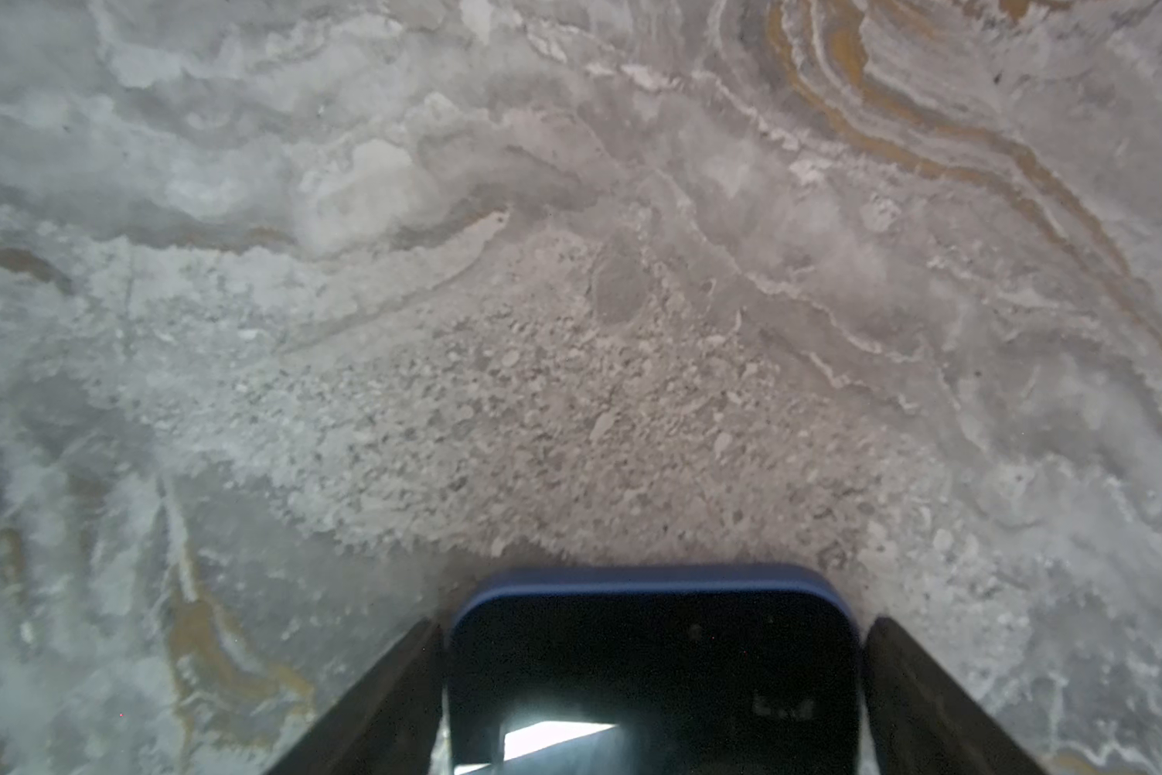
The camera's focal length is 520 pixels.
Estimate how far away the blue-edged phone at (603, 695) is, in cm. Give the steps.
Physical span ≈ 7.0 cm
Opposite edges: (448, 695), (857, 695)
Span in the image = 857 - 448 = 409 px
Depth = focal length · physical span / span in the image = 520 · 7.0 / 409 = 8.9 cm
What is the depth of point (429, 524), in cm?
9.7
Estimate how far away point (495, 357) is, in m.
0.10
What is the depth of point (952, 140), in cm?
9.4
